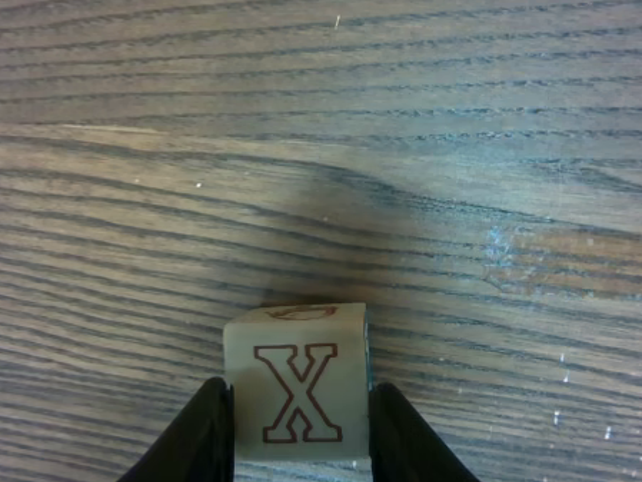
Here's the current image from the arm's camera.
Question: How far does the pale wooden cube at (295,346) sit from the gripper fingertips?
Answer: ~1.3 cm.

